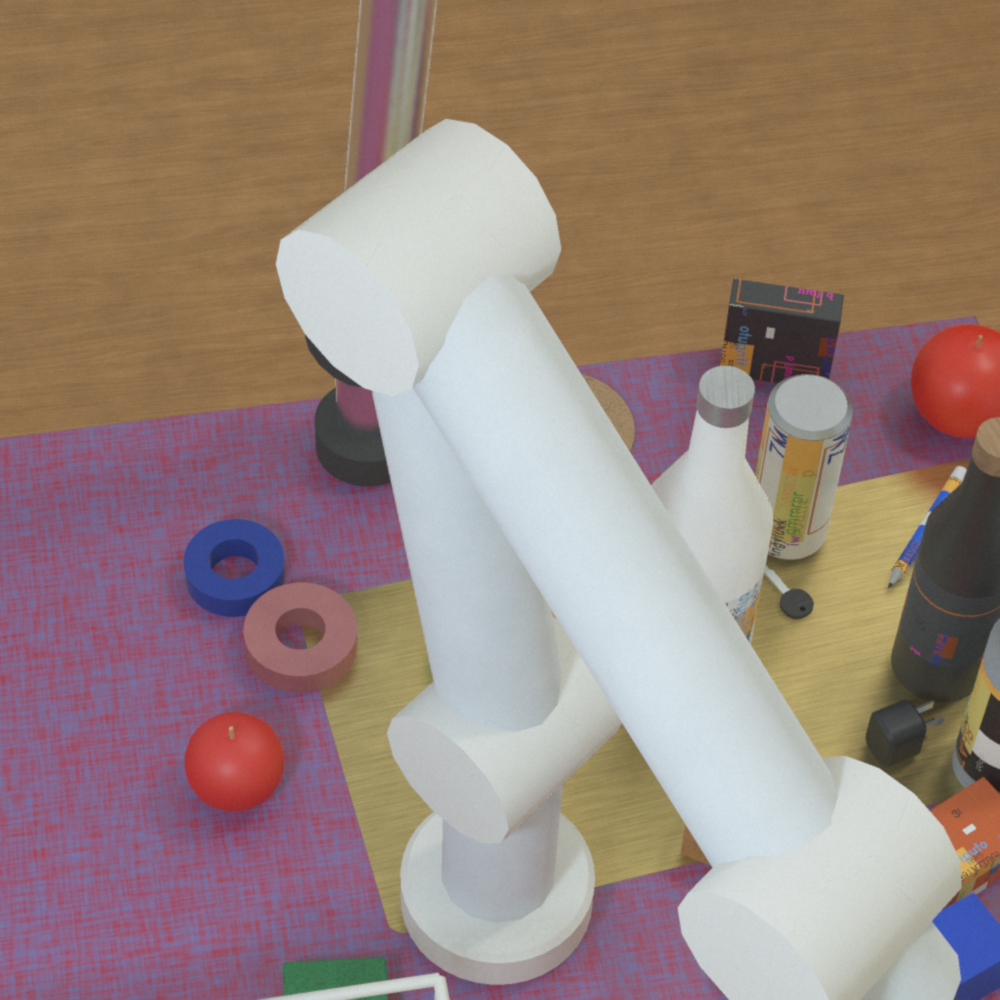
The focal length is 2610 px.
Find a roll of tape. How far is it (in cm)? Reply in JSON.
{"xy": [222, 547], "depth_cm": 169.6}
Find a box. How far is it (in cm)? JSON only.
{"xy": [780, 330], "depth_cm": 176.7}
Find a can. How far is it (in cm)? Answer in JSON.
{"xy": [802, 461], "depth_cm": 163.1}
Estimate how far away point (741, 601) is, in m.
1.52
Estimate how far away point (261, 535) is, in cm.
169.5
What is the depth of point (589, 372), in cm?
181.2
